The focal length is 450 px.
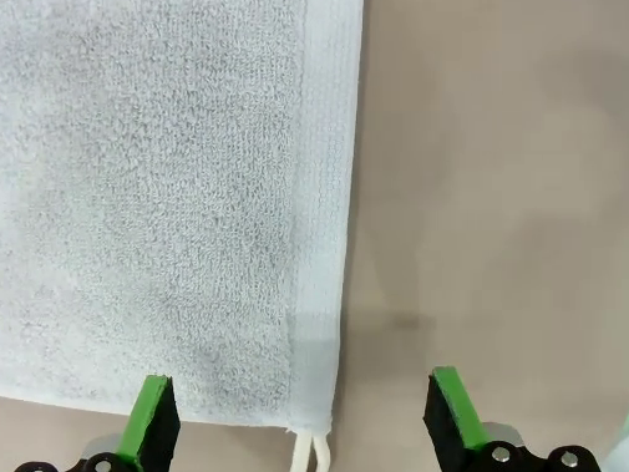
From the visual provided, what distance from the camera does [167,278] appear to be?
0.493 ft

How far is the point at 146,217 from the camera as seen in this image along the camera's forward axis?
143mm

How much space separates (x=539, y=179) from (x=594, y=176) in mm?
25

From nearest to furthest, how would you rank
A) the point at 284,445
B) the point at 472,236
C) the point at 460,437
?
the point at 460,437 < the point at 472,236 < the point at 284,445

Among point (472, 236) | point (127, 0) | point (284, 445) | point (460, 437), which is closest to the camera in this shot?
point (460, 437)

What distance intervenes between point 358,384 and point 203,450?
7.2 cm

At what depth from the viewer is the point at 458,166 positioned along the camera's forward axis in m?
0.143

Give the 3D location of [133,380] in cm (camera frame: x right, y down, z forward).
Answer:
(-7.1, 5.6, 16.1)

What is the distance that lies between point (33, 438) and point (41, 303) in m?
0.079

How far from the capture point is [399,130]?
0.139 m

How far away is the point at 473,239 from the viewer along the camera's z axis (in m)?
0.150

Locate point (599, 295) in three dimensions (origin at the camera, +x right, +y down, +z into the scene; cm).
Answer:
(11.7, 2.3, 15.8)

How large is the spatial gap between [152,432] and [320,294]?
72mm

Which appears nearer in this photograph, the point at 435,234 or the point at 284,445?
the point at 435,234

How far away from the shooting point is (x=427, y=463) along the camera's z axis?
0.178 metres

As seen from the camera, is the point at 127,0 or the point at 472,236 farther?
the point at 472,236

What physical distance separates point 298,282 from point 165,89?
0.077m

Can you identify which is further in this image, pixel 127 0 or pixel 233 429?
pixel 233 429

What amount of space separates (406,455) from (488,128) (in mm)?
136

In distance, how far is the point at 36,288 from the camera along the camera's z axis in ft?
0.489

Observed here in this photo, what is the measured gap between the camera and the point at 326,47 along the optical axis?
0.430 feet

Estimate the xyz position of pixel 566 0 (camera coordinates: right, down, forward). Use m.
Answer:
(0.089, -0.084, 0.127)

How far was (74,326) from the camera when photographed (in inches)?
6.06
